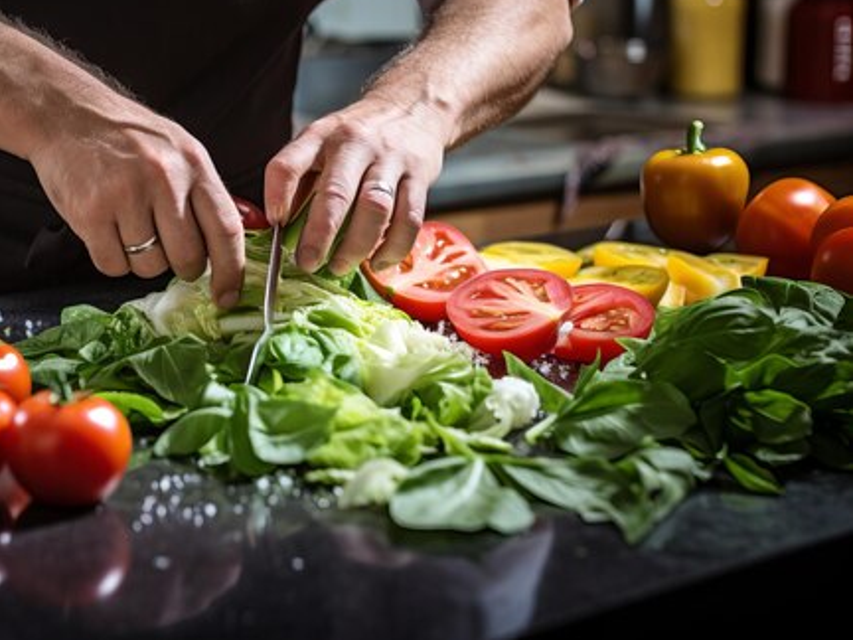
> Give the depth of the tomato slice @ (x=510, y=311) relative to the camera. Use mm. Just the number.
1491
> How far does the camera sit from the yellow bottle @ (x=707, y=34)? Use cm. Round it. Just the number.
298
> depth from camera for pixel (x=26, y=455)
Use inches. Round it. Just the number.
48
